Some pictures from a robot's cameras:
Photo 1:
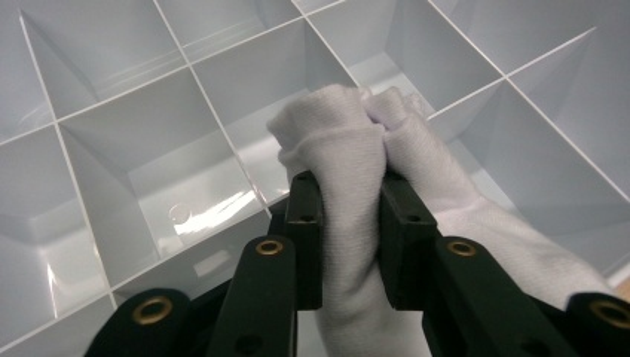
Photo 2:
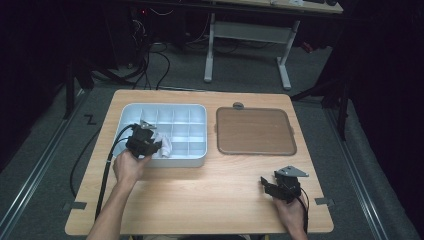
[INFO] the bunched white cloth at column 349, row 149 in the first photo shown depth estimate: 9.3 cm
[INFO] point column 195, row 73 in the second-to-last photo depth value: 21.3 cm
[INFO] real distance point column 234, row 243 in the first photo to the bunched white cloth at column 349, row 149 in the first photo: 11.2 cm
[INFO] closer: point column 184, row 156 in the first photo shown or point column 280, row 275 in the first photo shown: point column 280, row 275 in the first photo shown
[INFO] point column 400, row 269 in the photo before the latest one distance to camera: 8.0 cm
